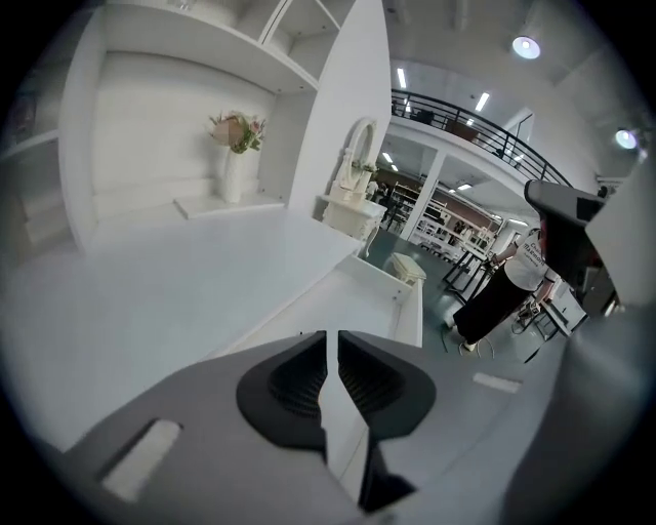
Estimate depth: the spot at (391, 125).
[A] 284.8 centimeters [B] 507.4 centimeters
[A]
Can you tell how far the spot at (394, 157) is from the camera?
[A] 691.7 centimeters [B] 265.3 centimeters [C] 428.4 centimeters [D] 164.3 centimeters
[C]
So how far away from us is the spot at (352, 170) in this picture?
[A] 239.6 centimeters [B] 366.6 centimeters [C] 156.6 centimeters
[C]
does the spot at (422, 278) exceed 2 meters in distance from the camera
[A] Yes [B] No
[B]
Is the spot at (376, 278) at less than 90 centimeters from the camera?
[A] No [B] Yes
[B]
